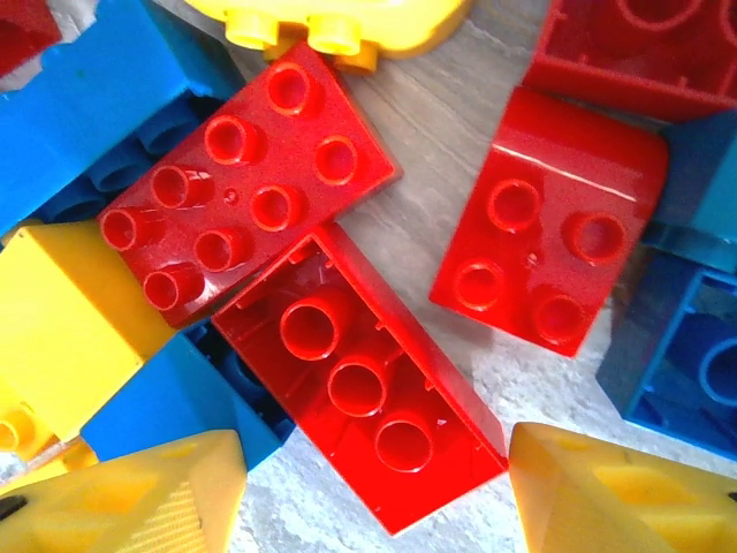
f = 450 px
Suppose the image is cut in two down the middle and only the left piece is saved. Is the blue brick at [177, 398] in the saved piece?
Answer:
yes
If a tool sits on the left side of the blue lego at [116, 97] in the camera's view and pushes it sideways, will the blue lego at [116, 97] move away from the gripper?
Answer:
no
